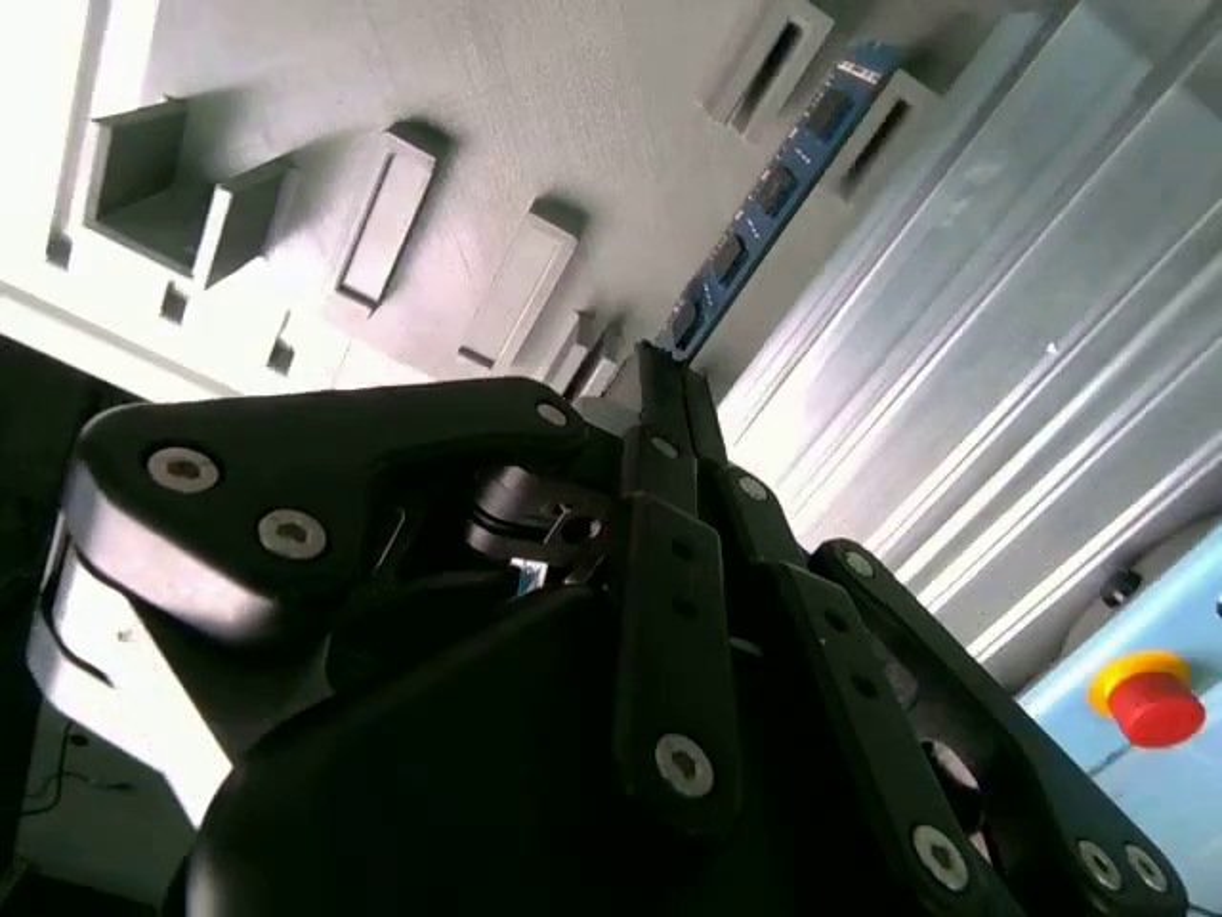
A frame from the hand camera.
Operator: How wide does the red button measure? (in centimeters) A rough figure will do. Answer in a sentence.
Robot: The red button is approximately 3 cm in width.
